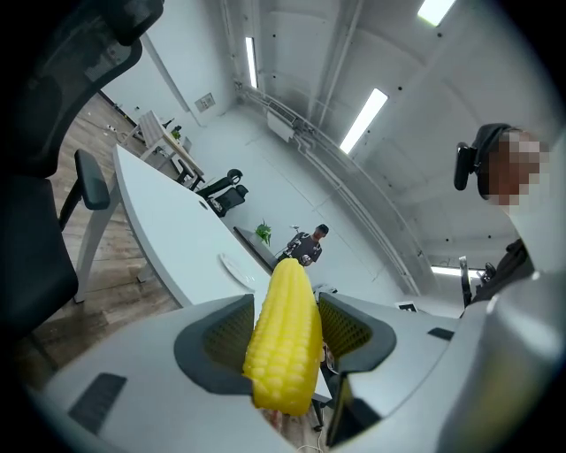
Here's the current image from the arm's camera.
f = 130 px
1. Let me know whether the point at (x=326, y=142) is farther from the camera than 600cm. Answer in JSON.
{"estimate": false}
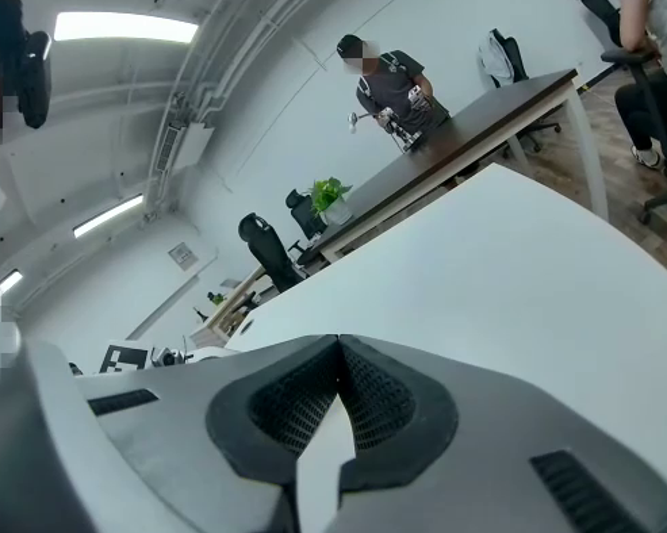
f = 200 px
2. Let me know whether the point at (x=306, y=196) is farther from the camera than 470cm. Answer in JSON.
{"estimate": false}
